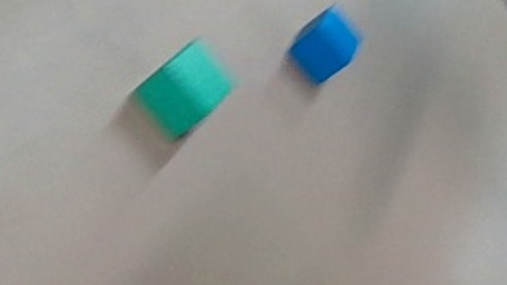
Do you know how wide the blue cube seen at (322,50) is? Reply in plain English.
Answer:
The span of the blue cube seen at (322,50) from edge to edge is 0.067 m.
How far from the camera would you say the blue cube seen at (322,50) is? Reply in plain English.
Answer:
Relative to the camera, the blue cube seen at (322,50) sits at a depth of 0.754 m.
